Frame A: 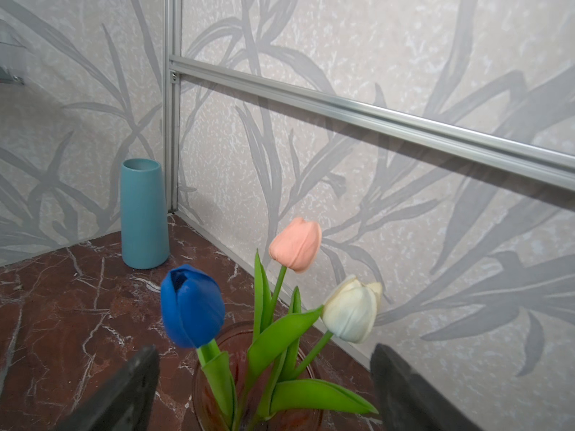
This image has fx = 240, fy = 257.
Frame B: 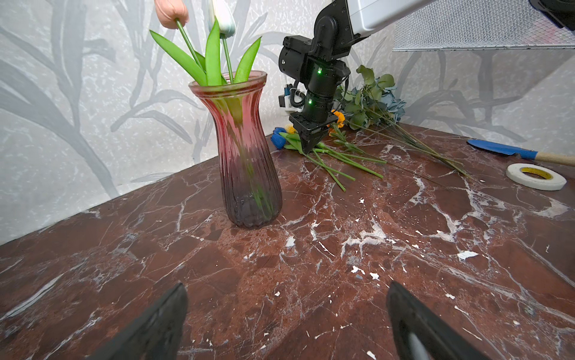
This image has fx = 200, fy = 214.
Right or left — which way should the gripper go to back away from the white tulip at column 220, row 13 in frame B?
right
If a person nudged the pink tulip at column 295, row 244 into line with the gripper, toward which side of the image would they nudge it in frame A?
left
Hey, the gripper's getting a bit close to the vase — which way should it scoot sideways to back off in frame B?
right
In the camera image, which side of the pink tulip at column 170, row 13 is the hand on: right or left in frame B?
right
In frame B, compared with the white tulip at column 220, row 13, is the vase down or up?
down
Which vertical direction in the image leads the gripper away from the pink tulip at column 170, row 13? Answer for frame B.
down
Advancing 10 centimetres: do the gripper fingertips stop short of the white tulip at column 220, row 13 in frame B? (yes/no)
yes
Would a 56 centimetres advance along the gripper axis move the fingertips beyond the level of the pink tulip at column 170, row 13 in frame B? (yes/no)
yes
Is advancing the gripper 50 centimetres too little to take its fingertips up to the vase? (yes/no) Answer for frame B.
no
